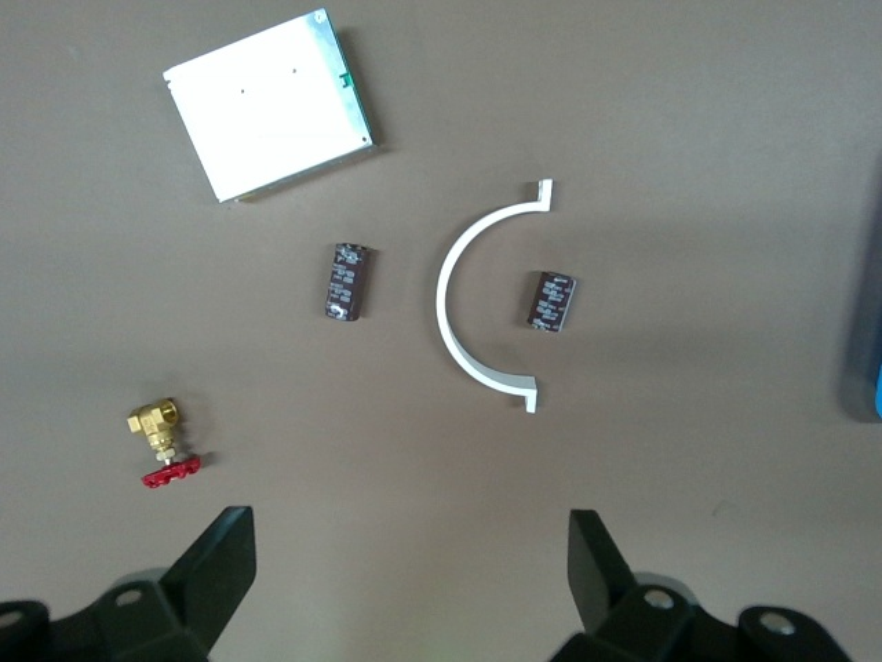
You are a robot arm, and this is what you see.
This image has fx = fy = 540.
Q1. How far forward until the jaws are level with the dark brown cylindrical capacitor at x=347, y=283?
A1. Close to 28.6 cm.

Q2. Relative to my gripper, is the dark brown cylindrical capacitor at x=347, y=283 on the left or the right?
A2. Left, as far as I can tell.

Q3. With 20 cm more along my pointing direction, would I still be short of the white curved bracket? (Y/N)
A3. Y

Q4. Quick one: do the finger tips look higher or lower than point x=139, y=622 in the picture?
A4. The finger tips are higher in the picture.

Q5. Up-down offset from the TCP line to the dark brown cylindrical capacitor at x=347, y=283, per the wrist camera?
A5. Roughly 8.2 cm up.

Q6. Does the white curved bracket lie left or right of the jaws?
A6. Should be right.

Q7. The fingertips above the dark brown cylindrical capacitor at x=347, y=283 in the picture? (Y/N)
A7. N.

